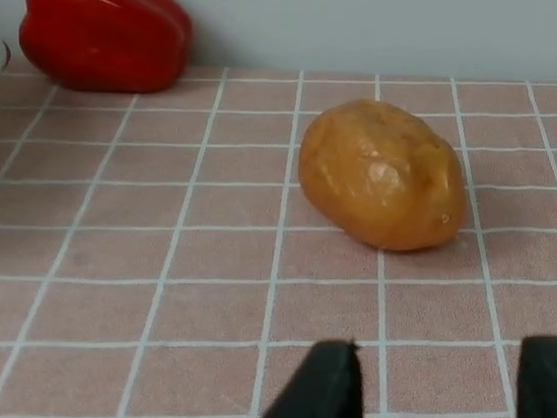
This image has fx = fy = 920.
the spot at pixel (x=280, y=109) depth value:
0.548 meters
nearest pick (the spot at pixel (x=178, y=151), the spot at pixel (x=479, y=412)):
the spot at pixel (x=479, y=412)
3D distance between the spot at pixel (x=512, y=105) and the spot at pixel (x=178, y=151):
0.199 meters
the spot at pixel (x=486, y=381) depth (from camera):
0.354 meters
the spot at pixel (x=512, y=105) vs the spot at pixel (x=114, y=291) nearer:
the spot at pixel (x=114, y=291)
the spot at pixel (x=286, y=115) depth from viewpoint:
0.540 meters
